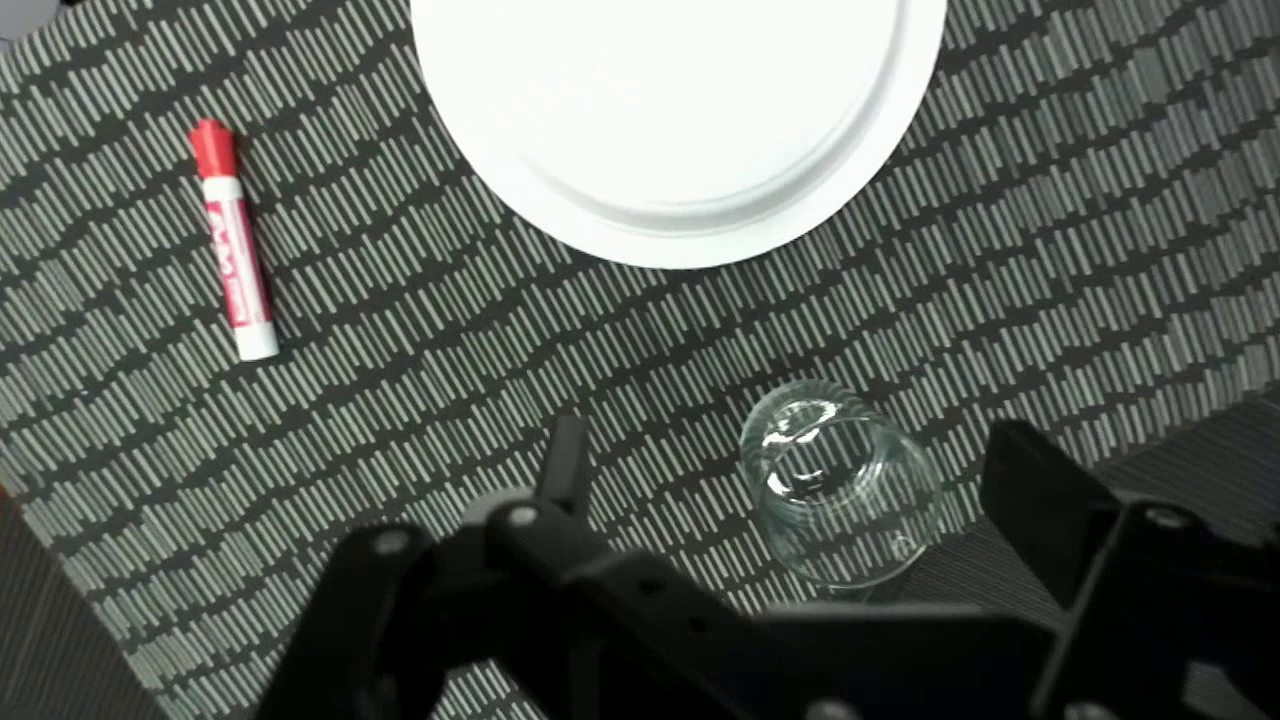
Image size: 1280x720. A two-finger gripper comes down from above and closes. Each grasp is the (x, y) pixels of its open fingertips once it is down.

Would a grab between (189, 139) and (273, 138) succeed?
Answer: No

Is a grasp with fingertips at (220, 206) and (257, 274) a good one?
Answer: No

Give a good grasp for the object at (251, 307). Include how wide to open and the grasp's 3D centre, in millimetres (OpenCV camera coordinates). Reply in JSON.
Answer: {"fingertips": [[202, 245], [274, 235]], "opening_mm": 37, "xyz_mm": [-209, -62, 377]}

